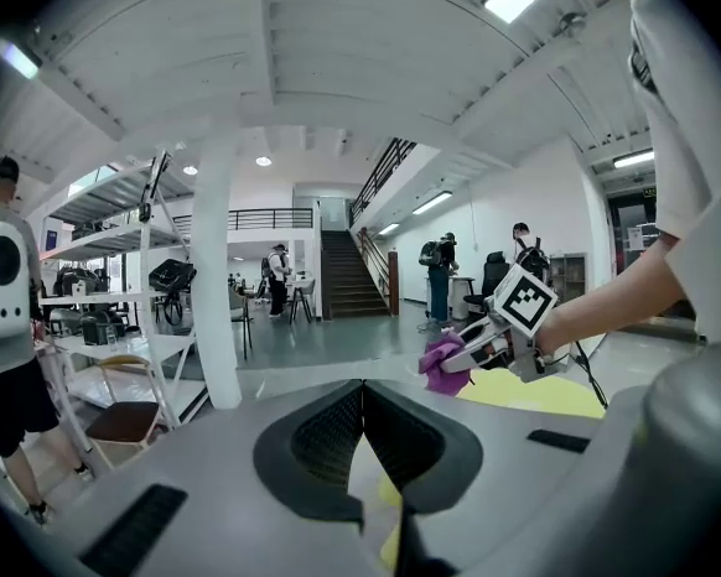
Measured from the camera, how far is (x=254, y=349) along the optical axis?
76.08 inches

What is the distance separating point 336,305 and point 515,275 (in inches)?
145.27

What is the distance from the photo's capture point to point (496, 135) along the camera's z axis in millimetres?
1643

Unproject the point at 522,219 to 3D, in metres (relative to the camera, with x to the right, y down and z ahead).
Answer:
(2.289, -0.982, 2.065)

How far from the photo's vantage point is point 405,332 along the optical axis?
2497mm

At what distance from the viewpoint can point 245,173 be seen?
5.393m

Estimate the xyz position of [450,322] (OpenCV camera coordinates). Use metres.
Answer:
(1.448, 0.553, 2.814)

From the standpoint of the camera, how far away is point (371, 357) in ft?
5.855

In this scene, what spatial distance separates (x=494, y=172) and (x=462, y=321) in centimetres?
252.6

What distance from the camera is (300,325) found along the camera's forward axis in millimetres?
3069

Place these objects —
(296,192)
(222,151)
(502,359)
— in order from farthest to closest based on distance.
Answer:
(296,192) > (222,151) > (502,359)

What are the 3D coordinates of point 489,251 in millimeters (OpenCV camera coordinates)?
(2155, -612, 2713)

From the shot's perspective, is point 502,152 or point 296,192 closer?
point 502,152

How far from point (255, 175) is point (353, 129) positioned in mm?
5833

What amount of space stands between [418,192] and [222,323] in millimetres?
3662

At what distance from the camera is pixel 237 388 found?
1.392 meters

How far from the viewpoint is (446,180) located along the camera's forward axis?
9.838ft

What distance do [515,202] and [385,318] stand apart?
285.4 centimetres

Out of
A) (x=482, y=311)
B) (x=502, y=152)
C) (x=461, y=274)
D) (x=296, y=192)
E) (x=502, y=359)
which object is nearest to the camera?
(x=502, y=359)

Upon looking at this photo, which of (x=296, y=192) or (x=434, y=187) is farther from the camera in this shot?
(x=296, y=192)

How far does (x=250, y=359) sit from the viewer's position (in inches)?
65.62

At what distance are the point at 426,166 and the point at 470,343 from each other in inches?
112.12

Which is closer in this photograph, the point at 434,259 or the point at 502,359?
the point at 502,359
